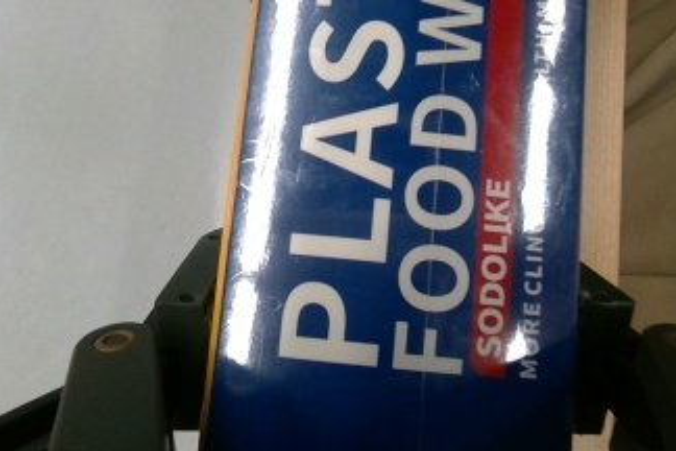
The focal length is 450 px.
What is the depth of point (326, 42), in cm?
7.5
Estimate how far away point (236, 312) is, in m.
0.07
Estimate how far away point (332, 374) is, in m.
0.07
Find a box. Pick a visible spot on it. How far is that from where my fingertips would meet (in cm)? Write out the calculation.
Where the fingertips would meet: pixel (364, 258), depth ≈ 11.2 cm
Box: pixel (393, 360), depth ≈ 6.9 cm
Ahead = object depth − fingertip depth = 6.9 − 11.2 = -4.3 cm
Right of the fingertips ≈ 0.1 cm
Down from the fingertips ≈ 1.5 cm
Distance = √(ahead² + right² + down²) = √((-4.3)² + 0.1² + 1.5²) = 4.6 cm
